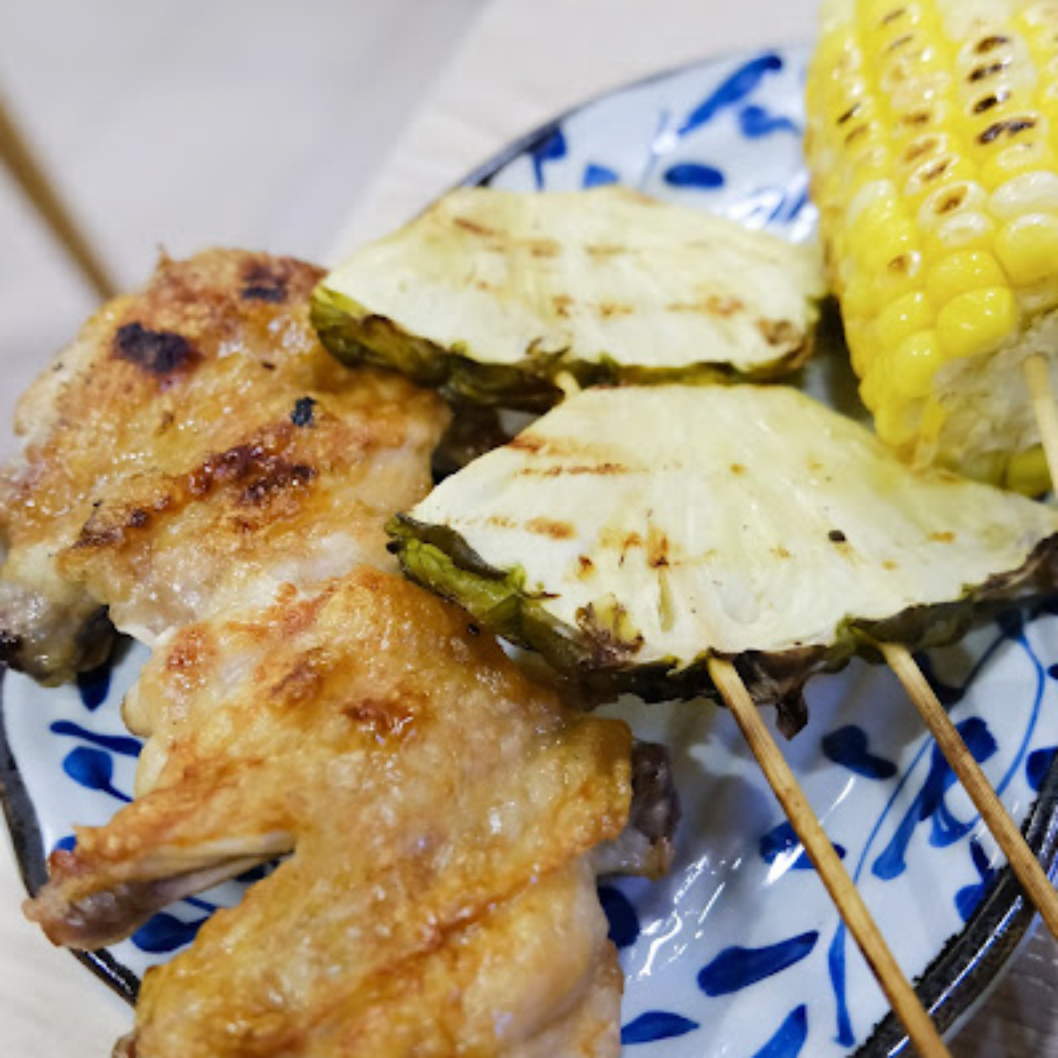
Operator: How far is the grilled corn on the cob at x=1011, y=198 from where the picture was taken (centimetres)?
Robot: About 27.1 centimetres from the camera.
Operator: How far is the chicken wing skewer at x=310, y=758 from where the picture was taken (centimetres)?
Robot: About 24.6 centimetres from the camera.
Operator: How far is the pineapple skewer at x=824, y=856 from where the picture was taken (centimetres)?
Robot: About 24.0 centimetres from the camera.
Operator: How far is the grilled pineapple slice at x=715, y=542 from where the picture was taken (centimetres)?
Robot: About 26.6 centimetres from the camera.
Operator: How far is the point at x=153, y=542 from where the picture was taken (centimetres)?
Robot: About 27.6 centimetres from the camera.
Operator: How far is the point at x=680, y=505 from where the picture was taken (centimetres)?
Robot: About 27.0 centimetres from the camera.
